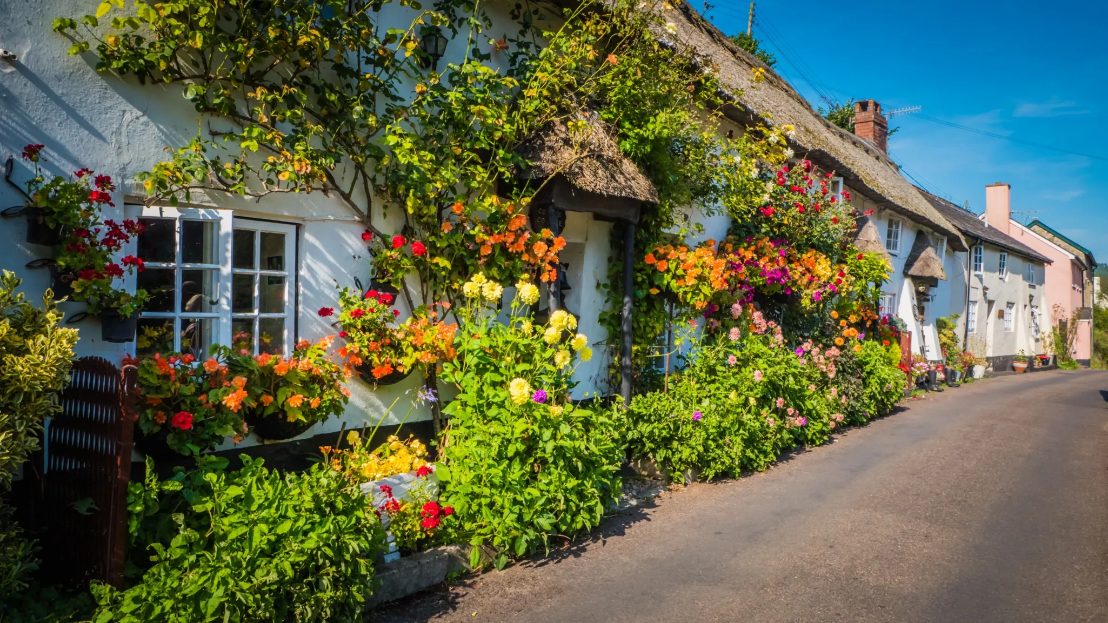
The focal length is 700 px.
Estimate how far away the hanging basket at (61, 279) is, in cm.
391.4
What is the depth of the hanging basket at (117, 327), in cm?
404.7
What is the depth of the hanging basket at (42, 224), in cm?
384.4
